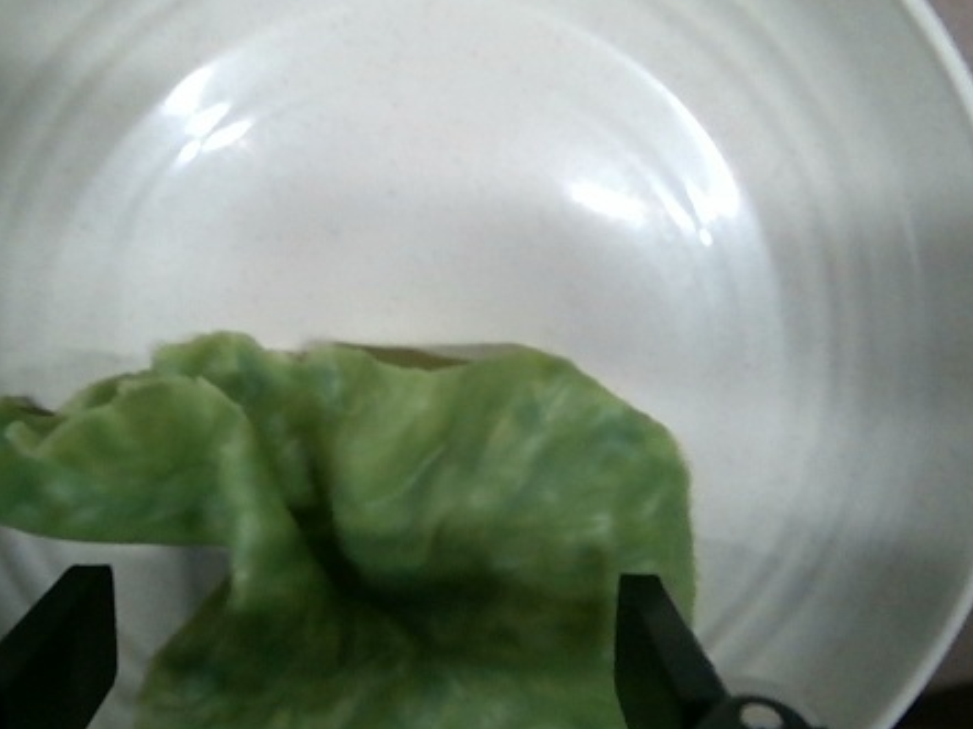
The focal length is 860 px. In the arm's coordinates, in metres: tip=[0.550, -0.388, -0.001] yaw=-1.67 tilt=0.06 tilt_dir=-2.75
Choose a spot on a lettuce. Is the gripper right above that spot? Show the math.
Lettuce: at (430, 529)
Where the gripper would land: (367, 614)
Error right in the picture ≈ 0.013 m
Error up in the picture ≈ 0.022 m
Picture right, in the arm's axes = (cos(yaw), sin(yaw)) = (cos(-1.67), sin(-1.67)) = (-0.099, -0.995)
Picture up, in the arm's axes = (-sin(yaw), cos(yaw)) = (0.995, -0.099)
Move = error right × picture right + error up × picture up = 0.013 × (-0.099, -0.995) + 0.022 × (0.995, -0.099) = (0.021, -0.015) m
Goal = tip + move = (0.550, -0.388) + (0.021, -0.015) = (0.571, -0.403) m
Length of the move = √(0.021² + (-0.015)²) = 0.026 m
Lined up (within 0.02 m)? 0.026 ≥ 0.02, so no
